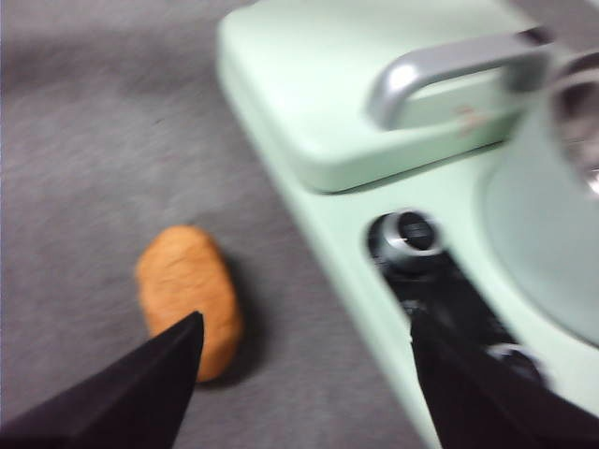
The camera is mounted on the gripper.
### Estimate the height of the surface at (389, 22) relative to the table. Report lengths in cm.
9.3 cm

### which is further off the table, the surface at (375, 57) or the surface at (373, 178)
The surface at (375, 57)

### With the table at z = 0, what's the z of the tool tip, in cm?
14.9 cm

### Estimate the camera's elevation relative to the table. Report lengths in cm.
26.6 cm

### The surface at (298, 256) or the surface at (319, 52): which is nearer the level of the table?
The surface at (298, 256)

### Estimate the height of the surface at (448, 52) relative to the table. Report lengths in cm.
13.5 cm

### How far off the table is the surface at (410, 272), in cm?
6.4 cm

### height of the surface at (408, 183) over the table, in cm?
5.8 cm

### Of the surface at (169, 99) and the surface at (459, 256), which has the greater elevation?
The surface at (459, 256)

